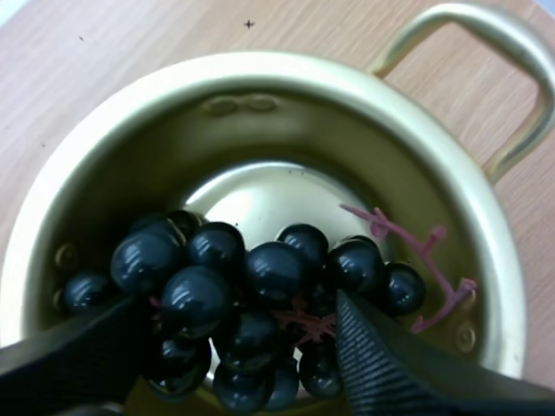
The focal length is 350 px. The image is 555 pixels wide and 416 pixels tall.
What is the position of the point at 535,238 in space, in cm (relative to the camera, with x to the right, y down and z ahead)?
(13.0, 1.5, 17.0)

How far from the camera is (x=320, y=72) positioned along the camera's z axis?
4.18 inches

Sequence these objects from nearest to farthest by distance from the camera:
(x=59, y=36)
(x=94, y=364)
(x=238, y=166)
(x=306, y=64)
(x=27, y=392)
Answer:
(x=27, y=392) < (x=94, y=364) < (x=306, y=64) < (x=238, y=166) < (x=59, y=36)

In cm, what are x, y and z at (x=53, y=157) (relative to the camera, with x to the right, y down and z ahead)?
(-7.4, -1.7, 11.4)

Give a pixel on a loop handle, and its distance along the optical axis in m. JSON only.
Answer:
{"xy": [493, 74], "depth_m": 0.177}

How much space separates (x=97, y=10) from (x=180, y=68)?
0.405 ft

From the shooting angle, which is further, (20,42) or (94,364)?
(20,42)

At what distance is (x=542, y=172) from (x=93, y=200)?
0.208 m

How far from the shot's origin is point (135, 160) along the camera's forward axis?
0.132 m

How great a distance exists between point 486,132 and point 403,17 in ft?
0.248

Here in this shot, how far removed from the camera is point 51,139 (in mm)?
188

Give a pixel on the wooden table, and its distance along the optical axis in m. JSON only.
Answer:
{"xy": [129, 47], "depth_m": 0.190}

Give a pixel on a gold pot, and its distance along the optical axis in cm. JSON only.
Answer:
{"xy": [261, 68], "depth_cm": 11.0}

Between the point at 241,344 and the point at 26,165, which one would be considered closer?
the point at 241,344

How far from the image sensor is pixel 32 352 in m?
0.069

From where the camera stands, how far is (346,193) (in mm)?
172

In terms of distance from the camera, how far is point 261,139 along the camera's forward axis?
15.4 cm

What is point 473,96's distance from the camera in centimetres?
17.7

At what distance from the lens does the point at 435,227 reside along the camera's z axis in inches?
4.88

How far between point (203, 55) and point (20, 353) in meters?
0.164
